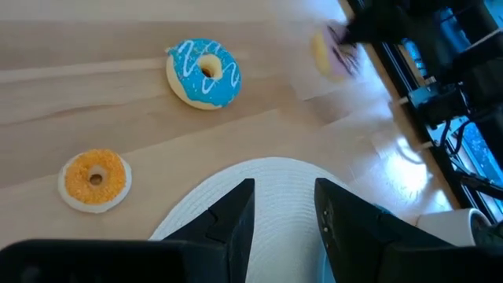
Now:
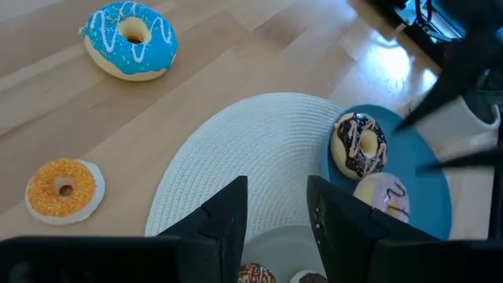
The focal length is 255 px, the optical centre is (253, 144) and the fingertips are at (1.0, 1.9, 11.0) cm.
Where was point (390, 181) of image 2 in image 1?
out of view
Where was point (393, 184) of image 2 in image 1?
out of view
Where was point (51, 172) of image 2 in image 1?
[94, 159]
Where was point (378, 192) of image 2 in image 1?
out of view
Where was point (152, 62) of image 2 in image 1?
[214, 97]
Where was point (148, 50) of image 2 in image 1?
[215, 86]
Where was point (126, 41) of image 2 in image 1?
[201, 72]
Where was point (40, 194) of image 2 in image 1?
[76, 175]
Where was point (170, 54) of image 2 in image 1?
[231, 96]
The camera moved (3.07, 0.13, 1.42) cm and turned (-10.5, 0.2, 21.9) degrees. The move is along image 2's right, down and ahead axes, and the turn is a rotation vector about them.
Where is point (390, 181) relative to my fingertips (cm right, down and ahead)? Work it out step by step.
In image 1: out of view, so can't triangulate
Depth ≈ 26.8 cm
Right of the camera ≈ 14.5 cm
Down from the camera ≈ 4.0 cm
Offset = (right, down, depth) - fingertips = (14.5, 4.0, 26.8) - (1.0, 1.9, 11.0) = (13.5, 2.1, 15.8) cm
If I closed now, would that point be between the fingertips? no
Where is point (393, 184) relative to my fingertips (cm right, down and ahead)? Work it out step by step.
In image 1: out of view, so can't triangulate
Depth ≈ 26.9 cm
Right of the camera ≈ 14.9 cm
Down from the camera ≈ 4.3 cm
Offset = (right, down, depth) - fingertips = (14.9, 4.3, 26.9) - (1.0, 1.9, 11.0) = (13.9, 2.4, 15.9) cm
If I closed now, would that point be between the fingertips? no
